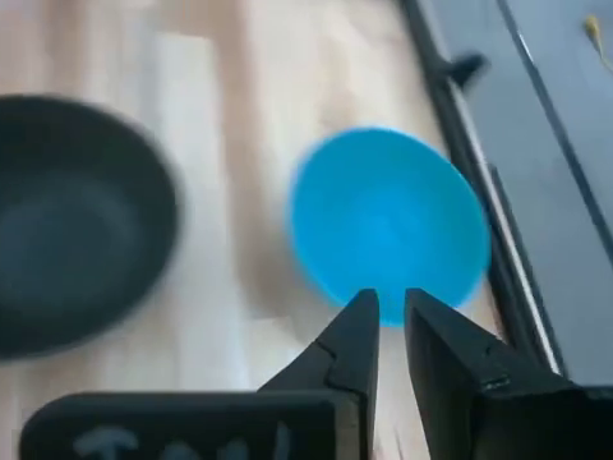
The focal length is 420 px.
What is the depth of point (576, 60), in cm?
226.8
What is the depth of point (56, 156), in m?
0.26
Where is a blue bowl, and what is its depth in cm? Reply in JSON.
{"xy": [390, 231], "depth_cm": 34.2}
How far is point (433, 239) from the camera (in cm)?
33.2
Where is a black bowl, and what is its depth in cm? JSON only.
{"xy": [60, 210], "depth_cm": 27.2}
